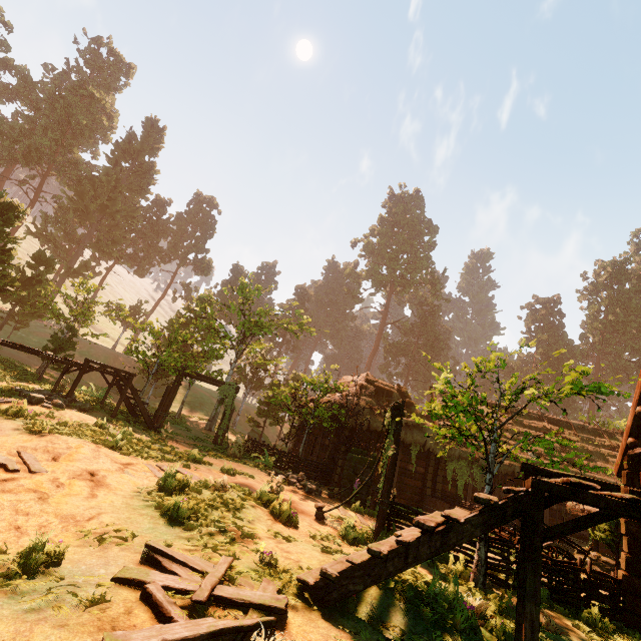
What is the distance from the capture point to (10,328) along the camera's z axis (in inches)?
1271

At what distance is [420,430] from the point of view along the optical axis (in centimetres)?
1809

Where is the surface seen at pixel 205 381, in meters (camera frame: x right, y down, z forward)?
(-6.91, 3.65, 19.31)

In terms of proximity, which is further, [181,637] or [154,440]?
[154,440]

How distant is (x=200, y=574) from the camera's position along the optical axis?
12.9ft

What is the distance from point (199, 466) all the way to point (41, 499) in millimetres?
6070

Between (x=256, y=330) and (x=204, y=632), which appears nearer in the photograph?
(x=204, y=632)

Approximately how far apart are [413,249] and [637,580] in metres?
57.5

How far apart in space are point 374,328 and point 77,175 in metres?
62.3

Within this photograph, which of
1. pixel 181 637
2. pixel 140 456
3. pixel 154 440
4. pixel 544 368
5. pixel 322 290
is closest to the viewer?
pixel 181 637

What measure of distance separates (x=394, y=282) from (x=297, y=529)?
55767 millimetres

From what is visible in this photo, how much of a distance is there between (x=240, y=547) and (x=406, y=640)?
2.72 m

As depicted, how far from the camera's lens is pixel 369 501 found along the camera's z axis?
14.7 meters

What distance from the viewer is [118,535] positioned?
183 inches

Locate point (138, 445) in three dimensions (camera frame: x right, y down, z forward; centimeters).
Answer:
(-615, 422, 1084)

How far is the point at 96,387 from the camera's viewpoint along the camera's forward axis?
92.5 feet

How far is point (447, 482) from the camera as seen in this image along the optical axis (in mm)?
18656

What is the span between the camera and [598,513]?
331 cm

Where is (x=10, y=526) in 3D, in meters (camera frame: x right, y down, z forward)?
(-3.97, 2.64, 4.11)

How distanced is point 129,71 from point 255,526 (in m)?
70.3

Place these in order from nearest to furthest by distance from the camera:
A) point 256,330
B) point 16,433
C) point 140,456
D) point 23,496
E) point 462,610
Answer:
point 462,610, point 23,496, point 16,433, point 140,456, point 256,330

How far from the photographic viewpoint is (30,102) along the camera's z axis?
136 ft

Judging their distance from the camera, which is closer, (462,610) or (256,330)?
(462,610)
